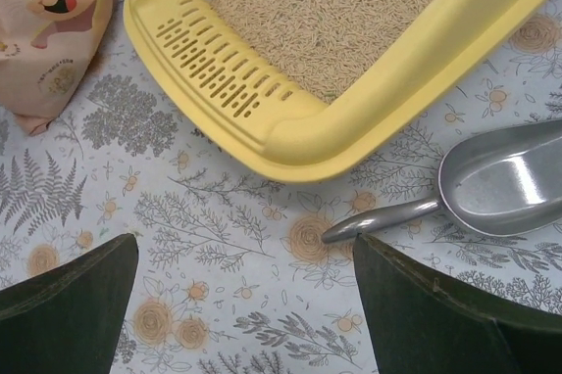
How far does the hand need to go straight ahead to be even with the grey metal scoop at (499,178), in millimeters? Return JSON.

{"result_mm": 133}

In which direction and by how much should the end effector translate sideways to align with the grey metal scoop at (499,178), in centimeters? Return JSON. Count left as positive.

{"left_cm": -20.9}

